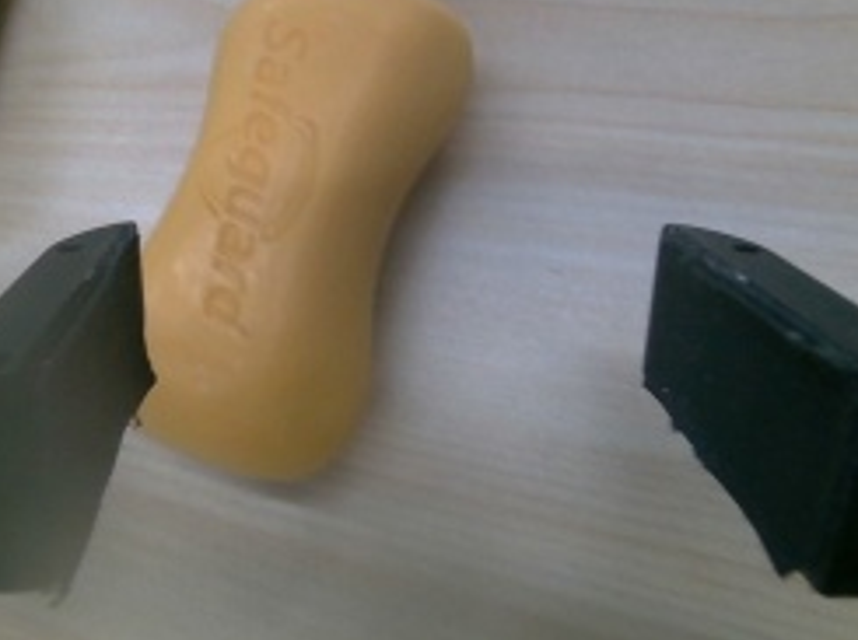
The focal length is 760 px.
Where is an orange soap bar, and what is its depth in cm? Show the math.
Location: (341, 75)
Edge pixels: (181, 185), (381, 249)
Span in the image = √((381 - 181)² + (249 - 185)²) = 210 px
Actual span ≈ 3.7 cm
Depth = focal length × actual span / span in the image = 760 × 3.7 / 210 = 13.4 cm
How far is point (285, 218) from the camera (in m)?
0.126
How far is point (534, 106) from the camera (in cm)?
15.4
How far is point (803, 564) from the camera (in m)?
0.072
